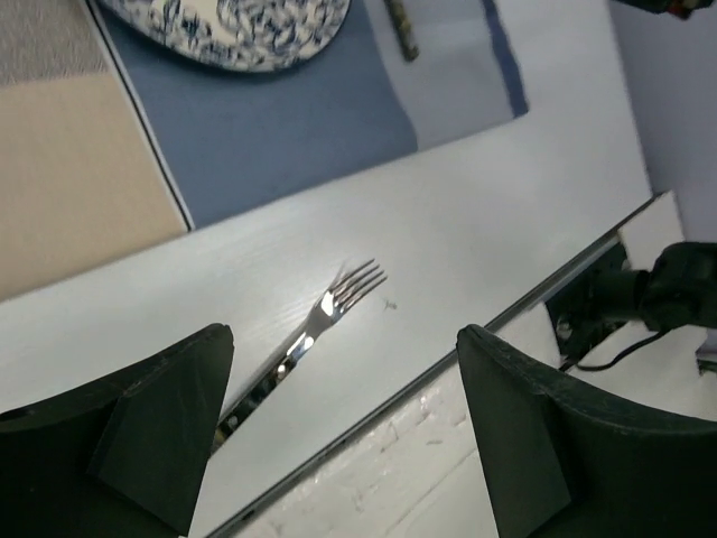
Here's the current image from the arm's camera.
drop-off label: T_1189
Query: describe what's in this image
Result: A gripper's two dark fingers are over a white table with a fork on it, next to a blue, beige and grey cloth holding a blue-and-white patterned plate.
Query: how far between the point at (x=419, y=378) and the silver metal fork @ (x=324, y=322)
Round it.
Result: Best guess: 0.11 m.
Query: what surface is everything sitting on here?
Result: A white tabletop, partly covered by a cloth
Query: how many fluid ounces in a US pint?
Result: 16 US fluid ounces
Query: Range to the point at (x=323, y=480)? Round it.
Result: I'd estimate 0.34 m.
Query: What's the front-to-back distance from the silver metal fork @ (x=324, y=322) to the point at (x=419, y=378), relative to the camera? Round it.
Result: Looks like 0.05 m.
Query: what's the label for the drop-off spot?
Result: T_1189
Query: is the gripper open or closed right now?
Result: The gripper is open.
